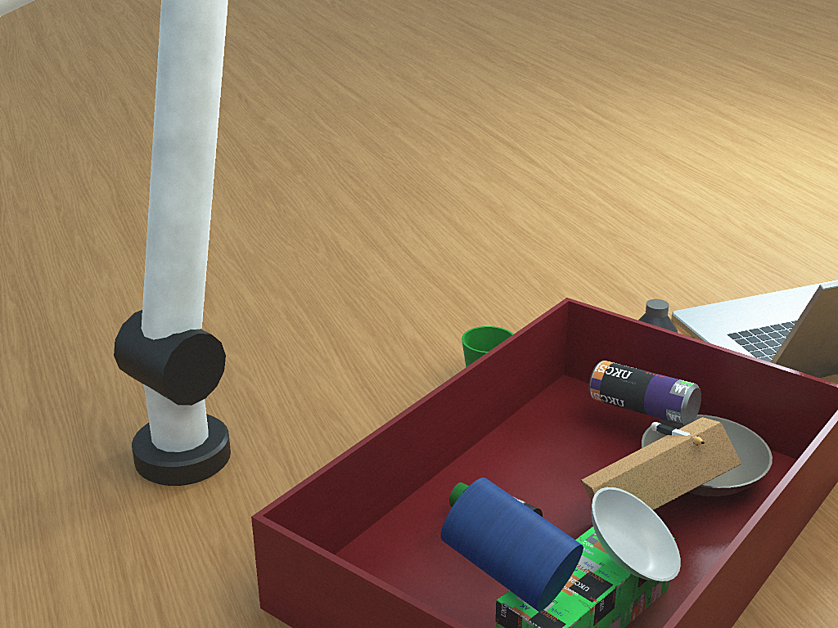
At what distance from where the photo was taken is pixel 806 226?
6.583 ft

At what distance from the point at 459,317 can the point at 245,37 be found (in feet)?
6.236

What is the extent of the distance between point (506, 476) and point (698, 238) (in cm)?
81.7

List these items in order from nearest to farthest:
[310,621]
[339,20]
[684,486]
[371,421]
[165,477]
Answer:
[310,621] < [684,486] < [165,477] < [371,421] < [339,20]

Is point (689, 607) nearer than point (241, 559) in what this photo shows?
Yes

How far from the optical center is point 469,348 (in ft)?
4.796

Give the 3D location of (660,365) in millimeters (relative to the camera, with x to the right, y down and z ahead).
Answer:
(318, 67, 1433)

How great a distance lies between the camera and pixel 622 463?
1.236 meters

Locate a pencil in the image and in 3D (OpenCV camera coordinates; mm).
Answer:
[673,432], at (290, 135, 1243)

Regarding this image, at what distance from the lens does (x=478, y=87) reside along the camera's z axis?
2817mm

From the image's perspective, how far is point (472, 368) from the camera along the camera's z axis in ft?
4.368

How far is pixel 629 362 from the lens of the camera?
146.3 cm

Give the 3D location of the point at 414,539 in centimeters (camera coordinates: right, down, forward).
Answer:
(-0.5, 25.4, 122.9)

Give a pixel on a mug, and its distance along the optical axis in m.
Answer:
[511, 543], 0.973 m

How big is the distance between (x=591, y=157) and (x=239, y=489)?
1303 mm

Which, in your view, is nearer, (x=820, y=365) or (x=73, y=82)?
(x=820, y=365)

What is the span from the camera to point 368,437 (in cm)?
120.1

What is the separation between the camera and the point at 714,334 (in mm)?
1626

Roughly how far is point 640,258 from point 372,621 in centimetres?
104.2
